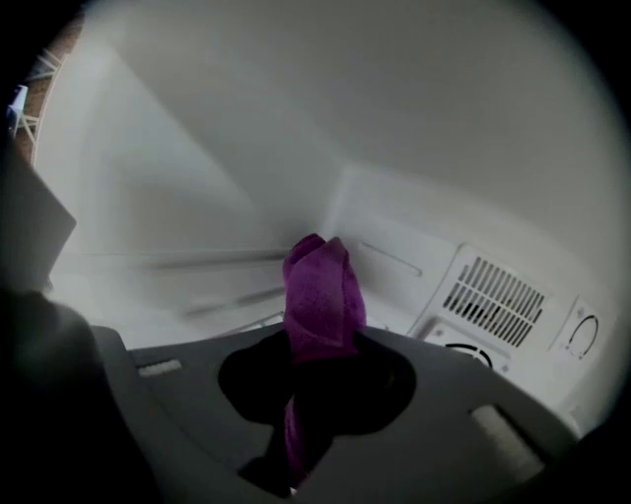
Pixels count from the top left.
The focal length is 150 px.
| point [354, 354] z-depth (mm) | 70 |
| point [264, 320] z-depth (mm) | 144 |
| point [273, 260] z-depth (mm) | 126 |
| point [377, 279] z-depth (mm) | 120 |
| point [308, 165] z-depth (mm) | 110 |
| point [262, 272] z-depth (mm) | 122 |
